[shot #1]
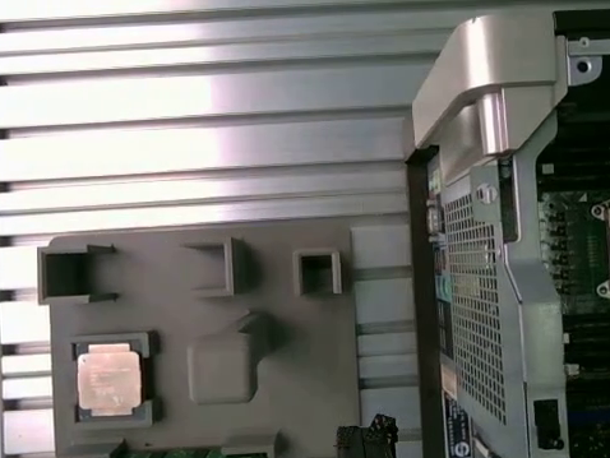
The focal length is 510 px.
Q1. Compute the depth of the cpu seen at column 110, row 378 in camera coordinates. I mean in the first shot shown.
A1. Approx. 34.8 centimeters

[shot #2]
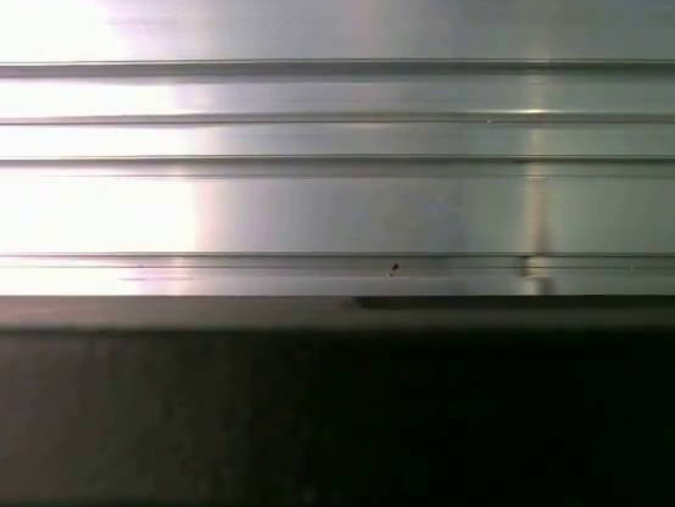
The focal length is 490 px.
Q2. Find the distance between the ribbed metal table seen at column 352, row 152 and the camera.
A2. Approx. 20.5 centimeters

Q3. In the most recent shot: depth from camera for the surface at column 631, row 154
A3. Approx. 20.5 centimeters

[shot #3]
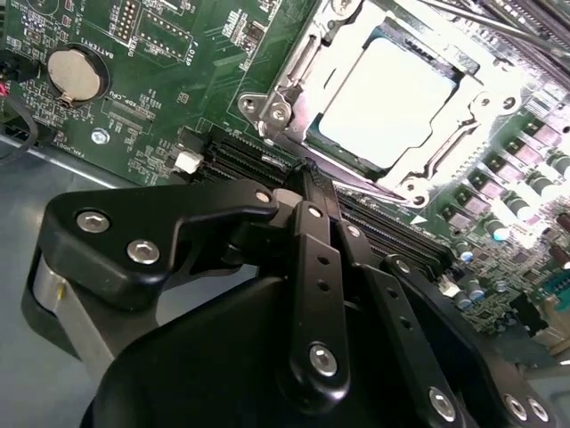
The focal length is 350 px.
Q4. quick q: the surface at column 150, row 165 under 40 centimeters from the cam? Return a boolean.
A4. True

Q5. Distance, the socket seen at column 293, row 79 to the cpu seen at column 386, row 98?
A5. Approx. 3.8 centimeters

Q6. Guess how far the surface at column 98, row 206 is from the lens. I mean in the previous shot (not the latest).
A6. Approx. 21.4 centimeters

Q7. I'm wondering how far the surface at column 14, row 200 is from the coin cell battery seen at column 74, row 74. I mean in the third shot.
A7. Approx. 6.2 centimeters

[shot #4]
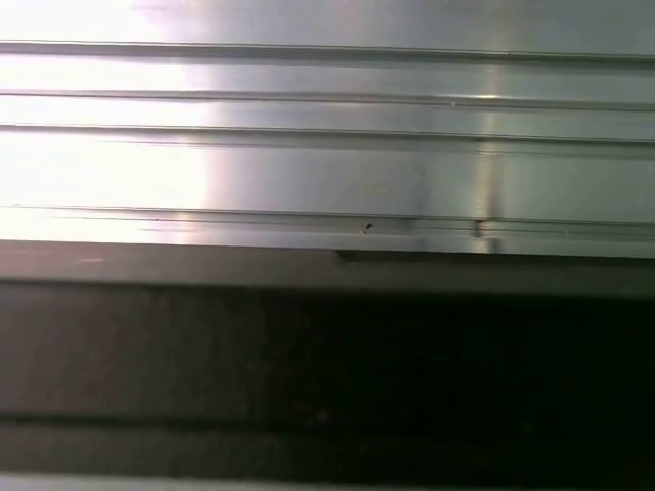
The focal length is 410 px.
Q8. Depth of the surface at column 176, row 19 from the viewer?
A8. Approx. 19.1 centimeters

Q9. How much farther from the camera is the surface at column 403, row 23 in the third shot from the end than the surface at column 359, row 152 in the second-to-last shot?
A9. 4.7 centimeters

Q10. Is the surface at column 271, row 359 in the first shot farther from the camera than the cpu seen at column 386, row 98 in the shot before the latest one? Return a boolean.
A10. True

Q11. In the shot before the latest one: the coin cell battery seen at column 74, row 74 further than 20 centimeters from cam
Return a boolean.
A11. False

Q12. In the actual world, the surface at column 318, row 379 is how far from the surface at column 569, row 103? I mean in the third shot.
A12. Approx. 16.4 centimeters

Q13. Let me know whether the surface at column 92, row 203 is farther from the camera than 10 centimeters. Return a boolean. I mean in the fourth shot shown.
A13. True

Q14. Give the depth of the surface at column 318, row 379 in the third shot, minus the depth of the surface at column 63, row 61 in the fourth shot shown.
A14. -13.6 centimeters

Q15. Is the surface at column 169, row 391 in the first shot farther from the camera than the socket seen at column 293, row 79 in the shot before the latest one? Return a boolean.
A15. True

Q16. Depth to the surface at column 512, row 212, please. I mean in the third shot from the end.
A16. Approx. 21.6 centimeters

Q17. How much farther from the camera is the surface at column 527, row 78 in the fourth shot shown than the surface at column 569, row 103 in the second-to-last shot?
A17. 4.5 centimeters

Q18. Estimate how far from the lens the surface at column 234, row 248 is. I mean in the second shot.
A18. Approx. 21.7 centimeters

